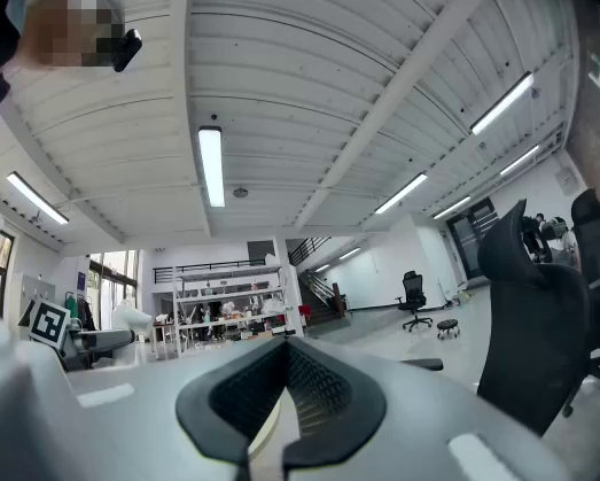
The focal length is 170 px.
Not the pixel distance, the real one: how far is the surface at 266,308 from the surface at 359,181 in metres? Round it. Close to 2.7m.
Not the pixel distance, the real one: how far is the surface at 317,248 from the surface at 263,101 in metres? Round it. Close to 4.3m.
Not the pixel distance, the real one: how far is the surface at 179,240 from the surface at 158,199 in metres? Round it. Close to 1.1m.
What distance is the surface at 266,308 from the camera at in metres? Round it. About 2.7m.
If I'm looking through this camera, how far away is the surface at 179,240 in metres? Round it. The surface at 179,240 sits about 2.9m away.
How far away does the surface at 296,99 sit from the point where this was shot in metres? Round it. The depth is 1.4m.
